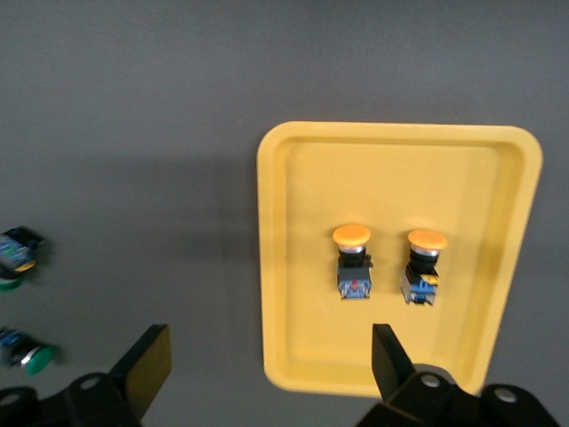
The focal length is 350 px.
- greater camera distance (pixel (244,398), pixel (94,29)): pixel (244,398)
- pixel (255,372) depth estimate (cm): 47.5
- nearer the camera, pixel (92,47) or pixel (111,189): pixel (92,47)
